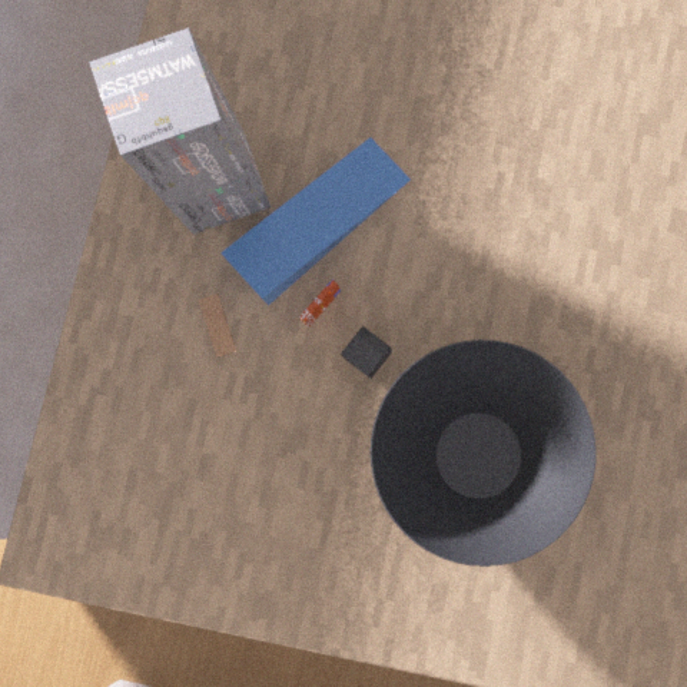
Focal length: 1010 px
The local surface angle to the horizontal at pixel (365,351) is 0 deg.
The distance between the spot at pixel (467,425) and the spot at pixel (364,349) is 13 cm.
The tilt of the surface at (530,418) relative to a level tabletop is 55 deg.
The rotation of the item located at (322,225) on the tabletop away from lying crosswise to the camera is 42 deg.
